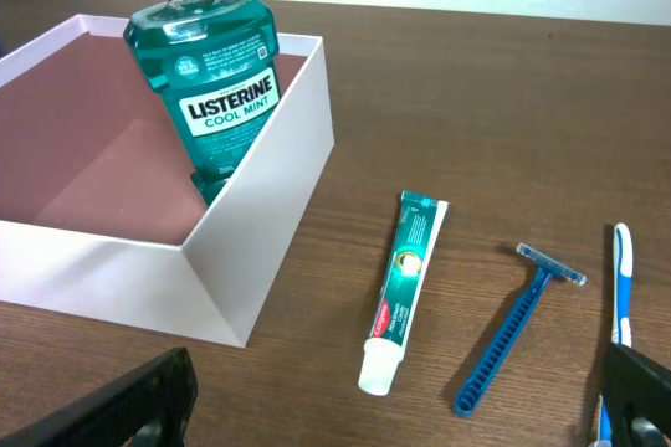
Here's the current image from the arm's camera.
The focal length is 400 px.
On the horizontal interval spanning the centers of the toothpaste tube and the green mouthwash bottle near (201, 42), which end, right or left, is the green mouthwash bottle near (201, 42) at?
=> left
To put a marker next to the toothpaste tube on the side nearest the green mouthwash bottle near (201, 42), should it go on the right or left of the toothpaste tube in the photo?
=> left
If y counts upward from the bottom of the image, does max(y of the toothpaste tube, y of the green mouthwash bottle near (201, 42)) equal the y of the toothpaste tube?
=> no
